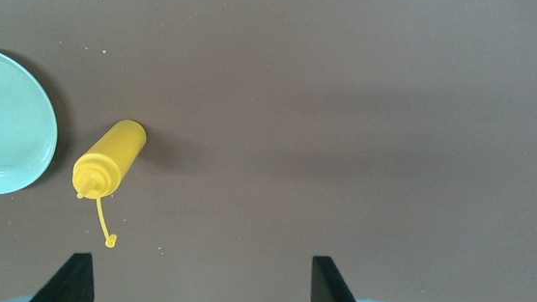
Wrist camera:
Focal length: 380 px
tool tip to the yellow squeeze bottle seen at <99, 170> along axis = 20.2cm
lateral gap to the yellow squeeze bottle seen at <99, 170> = Left: 11.5cm
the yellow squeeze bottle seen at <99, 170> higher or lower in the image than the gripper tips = Higher
